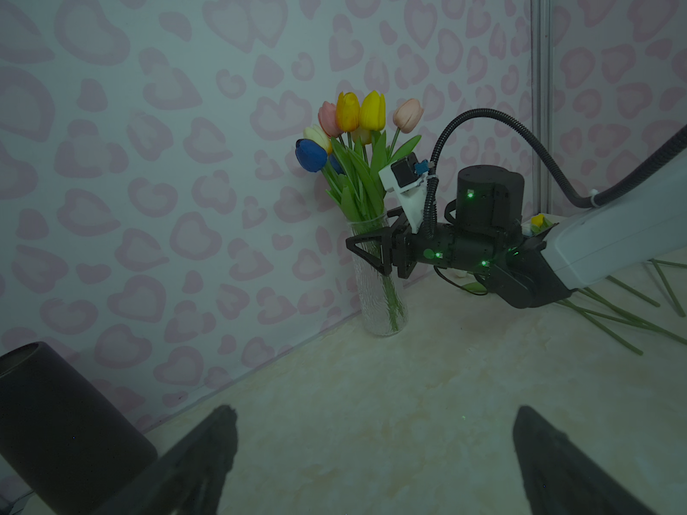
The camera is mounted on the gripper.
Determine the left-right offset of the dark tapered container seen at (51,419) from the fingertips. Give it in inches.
Left: 13.5 inches.
